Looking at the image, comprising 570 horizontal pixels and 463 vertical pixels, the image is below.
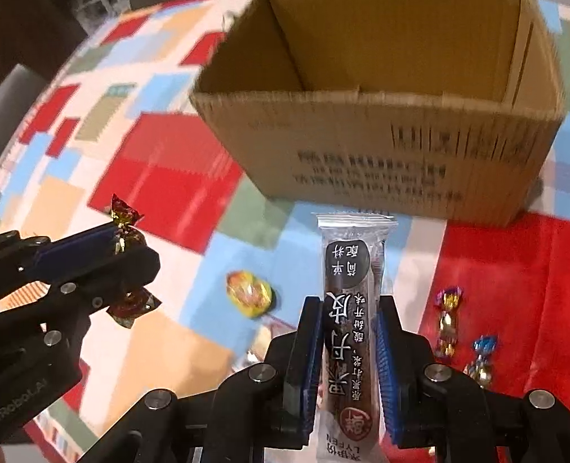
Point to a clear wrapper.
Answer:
(350, 310)

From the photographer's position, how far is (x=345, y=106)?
0.174m

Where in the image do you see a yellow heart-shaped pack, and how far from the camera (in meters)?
[249,293], 0.297 meters

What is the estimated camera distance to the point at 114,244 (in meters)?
0.165

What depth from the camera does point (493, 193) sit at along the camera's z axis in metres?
0.205

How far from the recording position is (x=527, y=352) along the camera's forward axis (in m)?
0.209

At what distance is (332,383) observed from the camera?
11.1 centimetres

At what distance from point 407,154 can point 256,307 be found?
0.177m

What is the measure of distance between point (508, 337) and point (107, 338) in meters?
0.404

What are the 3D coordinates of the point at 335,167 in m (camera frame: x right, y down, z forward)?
(0.036, -0.046, 0.243)

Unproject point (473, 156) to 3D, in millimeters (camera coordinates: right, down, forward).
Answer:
(107, -43, 175)

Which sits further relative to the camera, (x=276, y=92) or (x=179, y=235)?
(x=179, y=235)

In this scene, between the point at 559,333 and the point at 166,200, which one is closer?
the point at 559,333

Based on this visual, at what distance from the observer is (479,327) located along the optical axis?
9.14 inches

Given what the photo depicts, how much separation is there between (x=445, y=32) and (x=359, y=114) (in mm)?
157

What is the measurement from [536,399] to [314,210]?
0.274m

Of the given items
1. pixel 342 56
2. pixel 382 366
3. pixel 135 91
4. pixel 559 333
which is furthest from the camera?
pixel 135 91

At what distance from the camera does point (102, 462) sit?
0.054 meters

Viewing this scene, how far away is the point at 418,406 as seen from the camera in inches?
2.82
